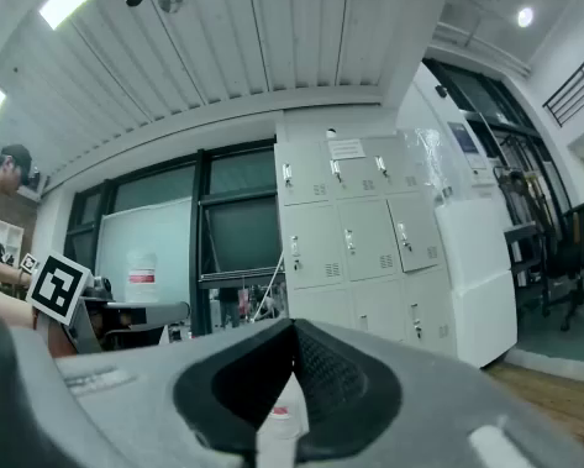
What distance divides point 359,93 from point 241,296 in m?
2.471

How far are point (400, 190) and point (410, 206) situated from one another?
0.375 feet

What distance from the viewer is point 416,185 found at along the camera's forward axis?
3.335 feet

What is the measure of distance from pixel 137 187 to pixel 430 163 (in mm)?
3267

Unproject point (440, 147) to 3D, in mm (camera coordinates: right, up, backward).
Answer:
(1165, 670, -1145)

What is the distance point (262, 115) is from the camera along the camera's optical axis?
5.833 feet

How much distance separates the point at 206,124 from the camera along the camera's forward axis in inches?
69.90

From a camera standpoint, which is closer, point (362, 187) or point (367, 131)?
point (362, 187)

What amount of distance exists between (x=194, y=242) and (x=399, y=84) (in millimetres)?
2643

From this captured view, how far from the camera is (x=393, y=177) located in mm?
1038

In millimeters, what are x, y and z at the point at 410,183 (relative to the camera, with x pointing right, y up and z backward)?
(740, 312, -1021)

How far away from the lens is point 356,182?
1.042 metres

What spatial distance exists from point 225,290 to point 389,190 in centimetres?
162.4

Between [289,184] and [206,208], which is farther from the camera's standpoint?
[206,208]

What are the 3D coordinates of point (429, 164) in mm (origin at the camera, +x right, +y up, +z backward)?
(983, 489, -1105)

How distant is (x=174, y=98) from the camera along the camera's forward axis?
1.549m

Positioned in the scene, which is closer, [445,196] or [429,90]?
[445,196]

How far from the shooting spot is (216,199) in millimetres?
1872

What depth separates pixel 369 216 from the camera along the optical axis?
0.988 meters

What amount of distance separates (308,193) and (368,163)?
440 millimetres

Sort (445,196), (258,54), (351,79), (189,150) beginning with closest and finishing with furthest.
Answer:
(445,196) < (258,54) < (351,79) < (189,150)

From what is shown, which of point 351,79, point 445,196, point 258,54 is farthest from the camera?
point 351,79

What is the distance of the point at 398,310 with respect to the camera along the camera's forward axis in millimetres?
860
